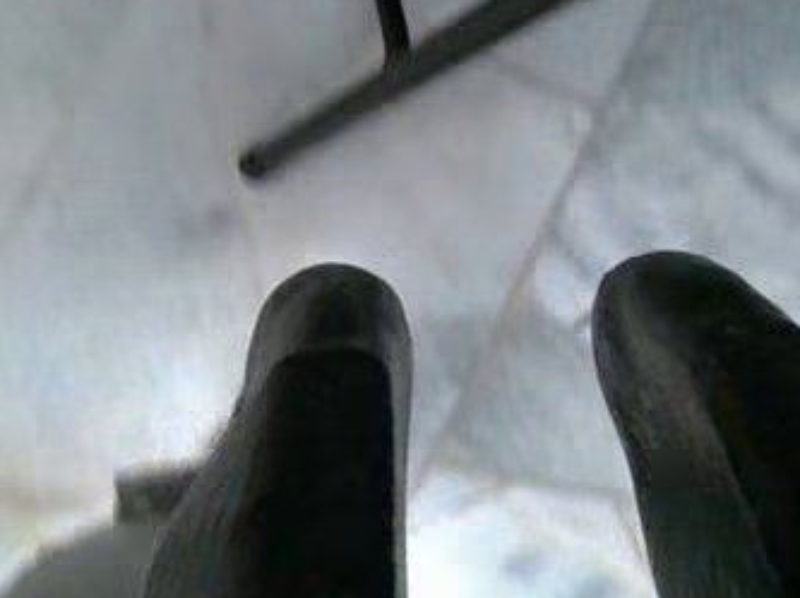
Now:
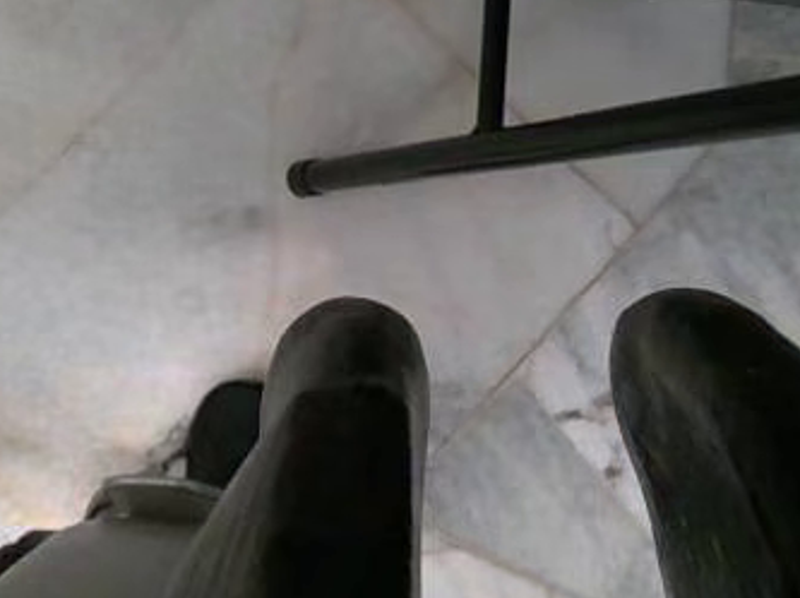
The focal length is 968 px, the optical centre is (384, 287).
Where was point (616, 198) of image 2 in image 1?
[568, 90]
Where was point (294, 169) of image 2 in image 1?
[242, 156]
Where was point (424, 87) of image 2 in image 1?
[347, 41]
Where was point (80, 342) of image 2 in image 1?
[89, 383]
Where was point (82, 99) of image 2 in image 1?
[24, 150]
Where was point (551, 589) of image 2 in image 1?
[618, 502]
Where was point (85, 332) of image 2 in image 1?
[91, 372]
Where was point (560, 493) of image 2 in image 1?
[599, 398]
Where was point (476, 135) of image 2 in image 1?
[389, 61]
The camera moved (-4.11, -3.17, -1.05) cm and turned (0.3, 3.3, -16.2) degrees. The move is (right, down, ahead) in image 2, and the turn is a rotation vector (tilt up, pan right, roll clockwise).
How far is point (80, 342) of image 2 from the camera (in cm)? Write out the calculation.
Same point in image 1: (89, 383)
Lens distortion: small
Corrected for the turn = (89, 383) rotated by (-0.3, -3.3, 16.2) degrees = (11, 294)
Shift in x = 11 - 80 = -69 px
Pixels from centre = 11 - 384 = -373 px
Depth = (focal length · move right - pixels from centre · move ahead) / shift = (968 · (-4.11) - (-373) · (-1.05)) / (-69) = (-3978.48 - 391.65) / (-69) = -4370.13 / (-69) = 63.3 cm
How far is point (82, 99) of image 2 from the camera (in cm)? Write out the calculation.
Same point in image 1: (24, 150)
Lens distortion: small
Corrected for the turn = (24, 150) rotated by (-0.3, -3.3, 16.2) degrees = (14, 47)
Shift in x = 14 - 82 = -68 px
Pixels from centre = 14 - 384 = -370 px
Depth = (focal length · move right - pixels from centre · move ahead) / shift = (968 · (-4.11) - (-370) · (-1.05)) / (-68) = (-3978.48 - 388.5) / (-68) = -4366.98 / (-68) = 64.2 cm
